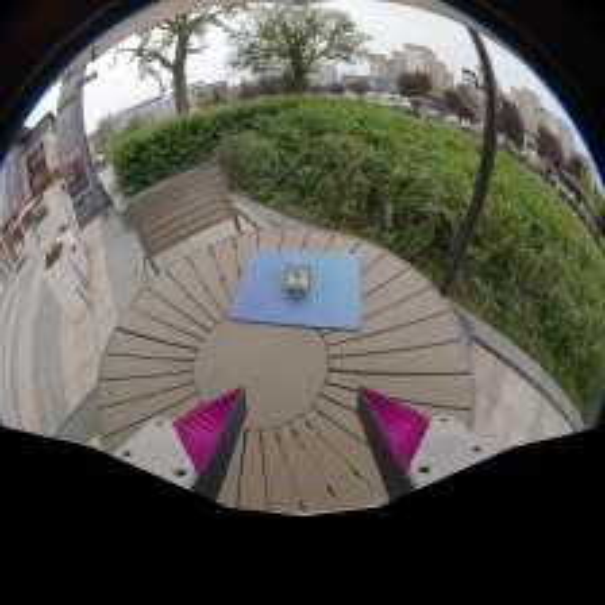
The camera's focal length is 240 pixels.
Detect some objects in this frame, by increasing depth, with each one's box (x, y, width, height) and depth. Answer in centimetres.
- small glass jar: [284, 262, 27, 35]; 47.5 cm
- blue mat: [230, 251, 132, 79]; 47.7 cm
- brown slatted chair: [127, 159, 138, 114]; 92.0 cm

